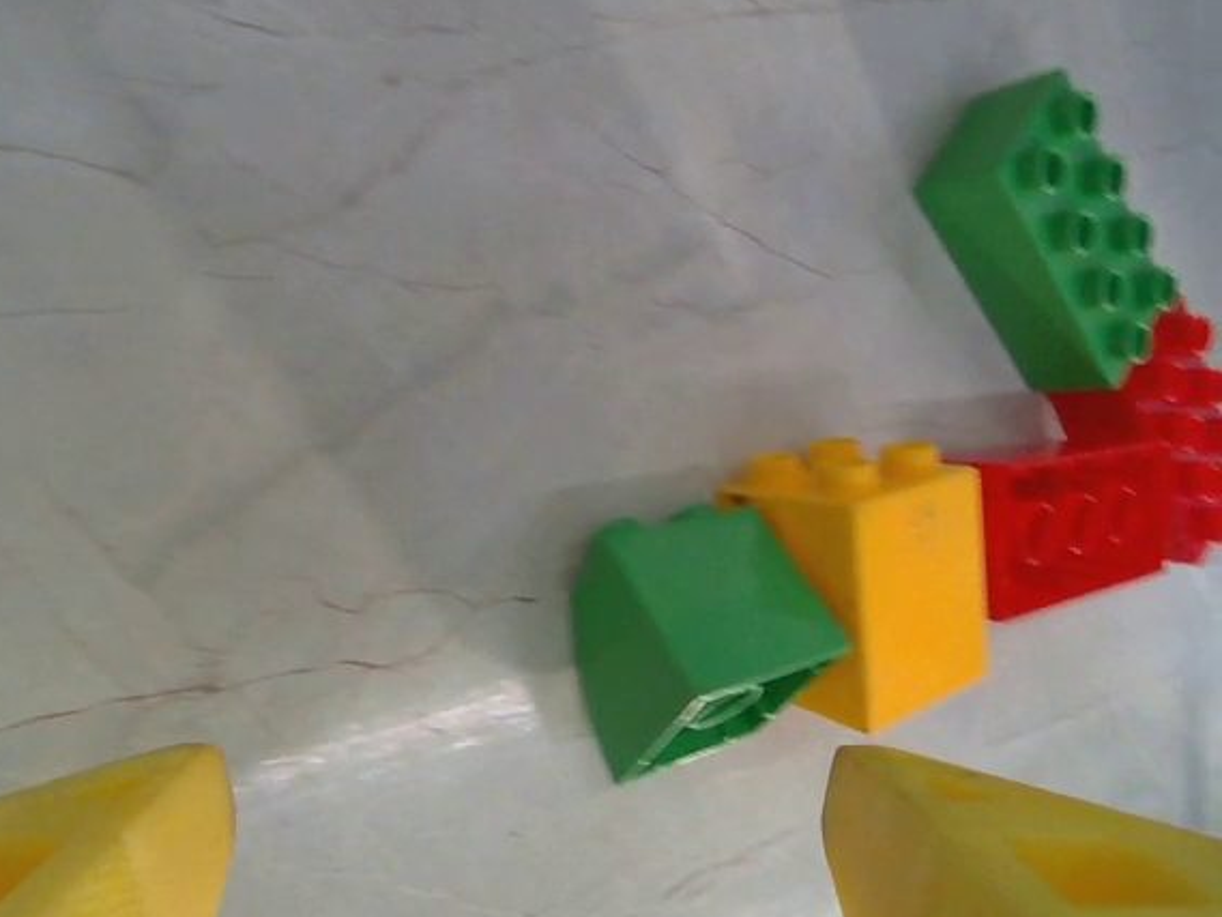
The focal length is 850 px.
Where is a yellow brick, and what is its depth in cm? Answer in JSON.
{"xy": [879, 578], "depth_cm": 13.4}
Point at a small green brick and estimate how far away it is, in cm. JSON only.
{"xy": [694, 634], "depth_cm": 12.5}
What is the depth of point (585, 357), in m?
0.140
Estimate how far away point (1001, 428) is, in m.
0.198
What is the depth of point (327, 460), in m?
0.120
